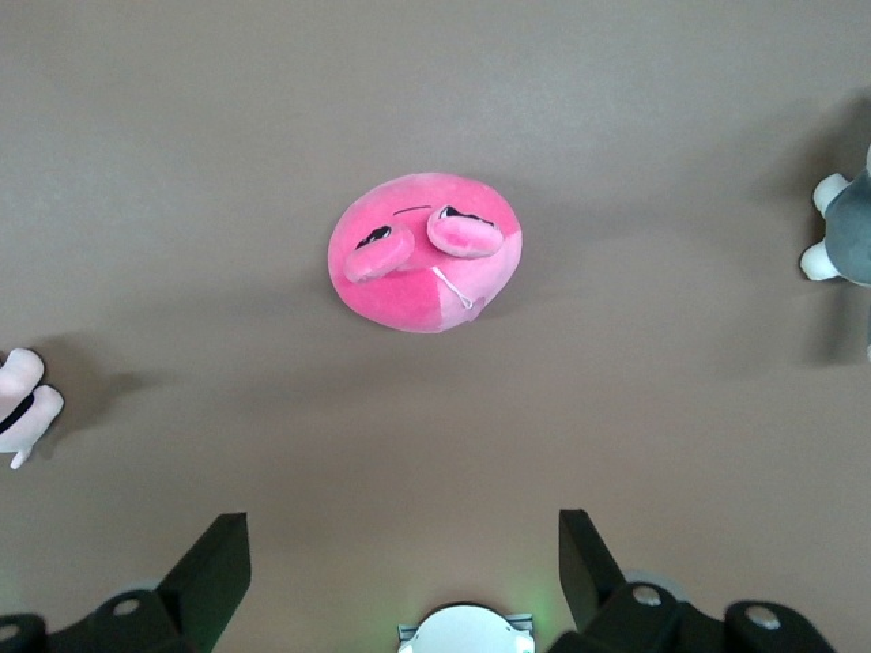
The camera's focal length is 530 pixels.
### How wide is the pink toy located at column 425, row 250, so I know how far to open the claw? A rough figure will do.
I'd estimate 7 inches.

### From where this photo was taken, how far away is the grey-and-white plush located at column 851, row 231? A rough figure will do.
It's 20 inches away.

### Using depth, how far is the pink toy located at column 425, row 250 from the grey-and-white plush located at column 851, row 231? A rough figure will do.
About 16 inches, straight-line.

